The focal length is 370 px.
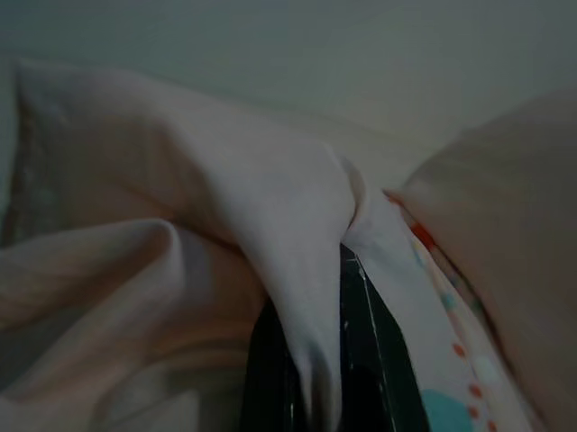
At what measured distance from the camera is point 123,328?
83mm

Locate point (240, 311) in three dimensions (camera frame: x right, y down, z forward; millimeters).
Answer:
(-12, 23, 85)

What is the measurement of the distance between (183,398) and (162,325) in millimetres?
18

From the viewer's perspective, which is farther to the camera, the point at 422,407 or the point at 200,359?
the point at 200,359

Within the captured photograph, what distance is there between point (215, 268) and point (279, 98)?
0.857m

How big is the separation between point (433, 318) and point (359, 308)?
0.196 ft

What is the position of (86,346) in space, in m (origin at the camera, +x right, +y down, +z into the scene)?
(-0.046, 0.029, 0.081)

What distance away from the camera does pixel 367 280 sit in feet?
0.251

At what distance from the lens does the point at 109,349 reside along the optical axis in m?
0.083

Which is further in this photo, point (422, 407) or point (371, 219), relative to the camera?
point (371, 219)

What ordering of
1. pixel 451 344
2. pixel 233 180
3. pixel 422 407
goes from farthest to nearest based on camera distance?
pixel 451 344 → pixel 233 180 → pixel 422 407

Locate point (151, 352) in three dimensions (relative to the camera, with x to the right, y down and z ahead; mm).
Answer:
(-34, 33, 87)

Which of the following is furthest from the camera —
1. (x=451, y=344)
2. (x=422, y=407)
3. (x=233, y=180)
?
(x=451, y=344)

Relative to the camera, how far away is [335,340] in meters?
0.067

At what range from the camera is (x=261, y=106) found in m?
0.892

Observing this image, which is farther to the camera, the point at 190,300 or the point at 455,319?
the point at 455,319

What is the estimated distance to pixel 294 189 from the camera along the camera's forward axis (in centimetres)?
9.0

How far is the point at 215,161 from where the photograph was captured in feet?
0.287

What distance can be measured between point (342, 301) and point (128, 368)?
55 mm

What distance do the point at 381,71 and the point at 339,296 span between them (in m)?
0.962

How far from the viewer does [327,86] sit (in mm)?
909

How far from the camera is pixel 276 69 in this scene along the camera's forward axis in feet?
2.814
